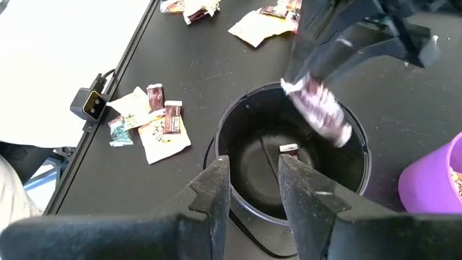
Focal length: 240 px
Is the pointing axis of your fingers within 1.7 inches of the black bowl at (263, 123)? (Y/N)
=> N
